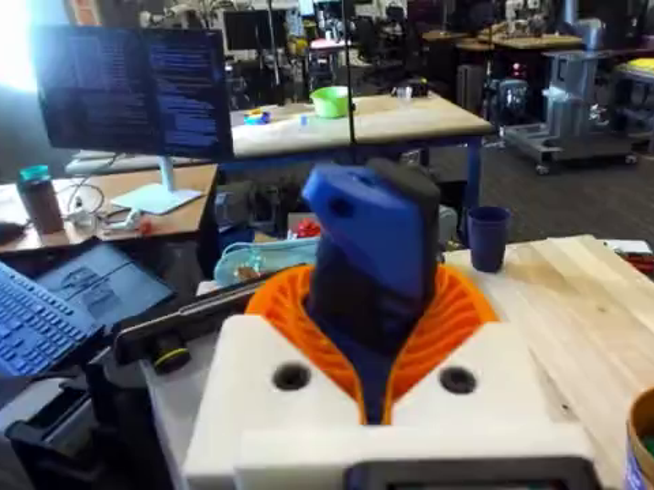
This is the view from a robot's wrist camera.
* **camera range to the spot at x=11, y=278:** 89 centimetres
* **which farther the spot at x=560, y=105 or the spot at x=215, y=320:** the spot at x=560, y=105
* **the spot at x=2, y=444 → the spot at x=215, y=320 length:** 19 centimetres
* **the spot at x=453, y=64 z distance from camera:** 444 centimetres
